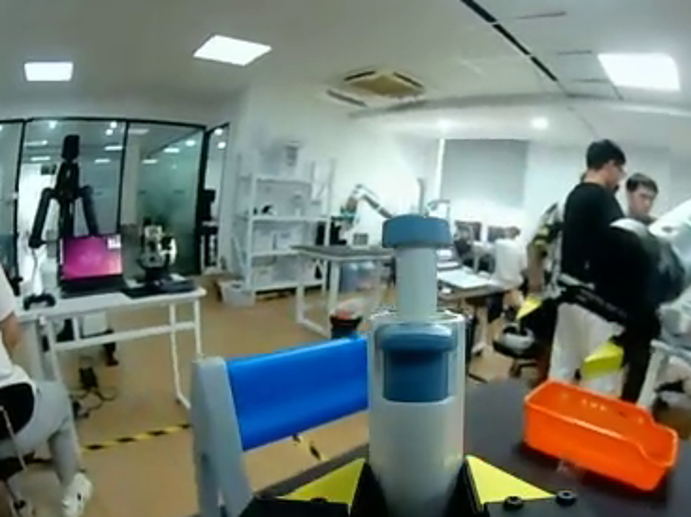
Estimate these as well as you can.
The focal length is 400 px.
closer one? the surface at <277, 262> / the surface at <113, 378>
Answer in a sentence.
Between the surface at <277, 262> and the surface at <113, 378>, the one that comes first in depth is the surface at <113, 378>.
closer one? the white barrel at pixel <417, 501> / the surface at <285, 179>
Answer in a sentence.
Between the white barrel at pixel <417, 501> and the surface at <285, 179>, the one that comes first in depth is the white barrel at pixel <417, 501>.
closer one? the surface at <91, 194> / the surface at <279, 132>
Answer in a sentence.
Between the surface at <91, 194> and the surface at <279, 132>, the one that comes first in depth is the surface at <91, 194>.
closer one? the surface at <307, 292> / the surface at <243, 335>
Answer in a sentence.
Between the surface at <307, 292> and the surface at <243, 335>, the one that comes first in depth is the surface at <243, 335>.
